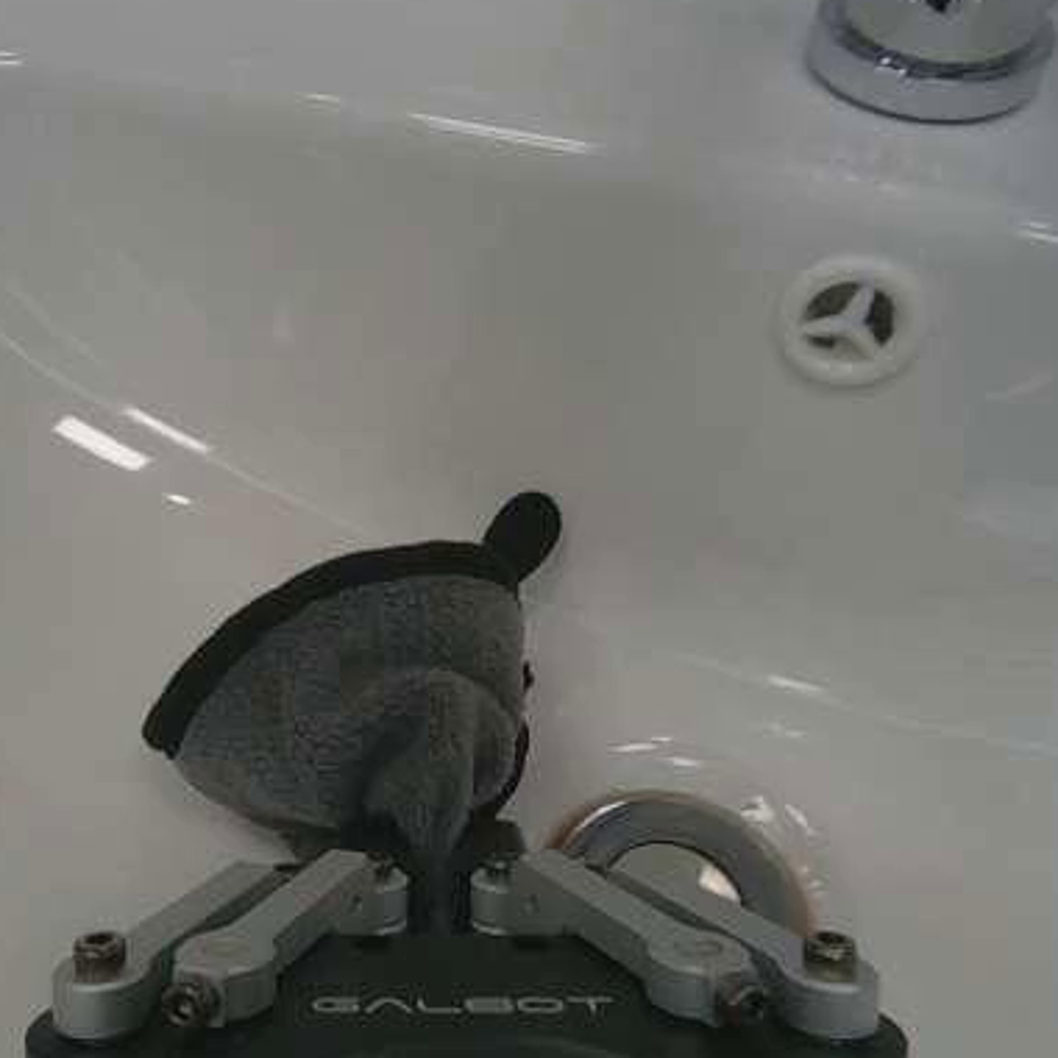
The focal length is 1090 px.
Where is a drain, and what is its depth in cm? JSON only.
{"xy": [850, 316], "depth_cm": 22.5}
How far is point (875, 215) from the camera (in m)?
0.219
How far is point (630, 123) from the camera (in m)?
0.237
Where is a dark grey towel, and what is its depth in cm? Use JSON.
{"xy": [349, 708], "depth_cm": 19.5}
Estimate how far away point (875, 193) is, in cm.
22.1
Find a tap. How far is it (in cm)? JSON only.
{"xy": [931, 32], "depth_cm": 22.6}
